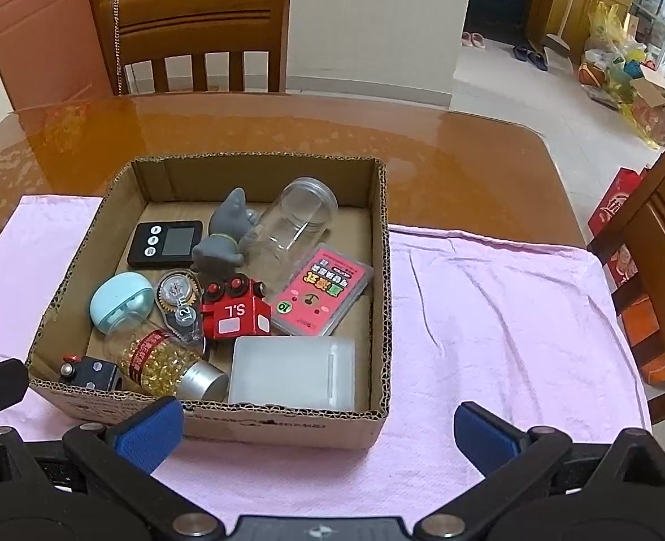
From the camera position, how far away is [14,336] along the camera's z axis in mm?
328

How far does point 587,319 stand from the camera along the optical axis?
368 mm

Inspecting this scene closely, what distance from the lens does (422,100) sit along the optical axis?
6.923 ft

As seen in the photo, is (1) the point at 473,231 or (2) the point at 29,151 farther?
(2) the point at 29,151

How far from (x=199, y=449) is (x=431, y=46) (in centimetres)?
210.3

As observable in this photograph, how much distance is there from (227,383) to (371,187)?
23.3 cm

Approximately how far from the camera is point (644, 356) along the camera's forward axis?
424mm

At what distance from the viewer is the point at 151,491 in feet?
0.198

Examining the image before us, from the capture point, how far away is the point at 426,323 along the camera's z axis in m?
0.363

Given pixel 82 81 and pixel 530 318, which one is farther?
pixel 82 81

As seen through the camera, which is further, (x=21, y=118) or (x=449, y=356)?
(x=21, y=118)

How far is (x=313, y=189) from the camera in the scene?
36.7cm

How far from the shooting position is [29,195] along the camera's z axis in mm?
451

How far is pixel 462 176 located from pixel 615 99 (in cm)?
308.8

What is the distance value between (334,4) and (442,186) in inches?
67.71

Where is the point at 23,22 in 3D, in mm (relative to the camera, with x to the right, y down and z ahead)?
(-1266, -1082, 1171)

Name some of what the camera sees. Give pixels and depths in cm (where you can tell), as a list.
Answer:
- black timer (164, 242): 37.7 cm
- pink card pack (320, 290): 34.0 cm
- pale blue round case (120, 299): 31.5 cm
- white plastic box (291, 372): 26.8 cm
- grey toy animal (224, 239): 34.2 cm
- clear jar (298, 219)

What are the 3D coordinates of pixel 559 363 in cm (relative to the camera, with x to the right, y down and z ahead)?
(20.8, 8.0, 33.8)
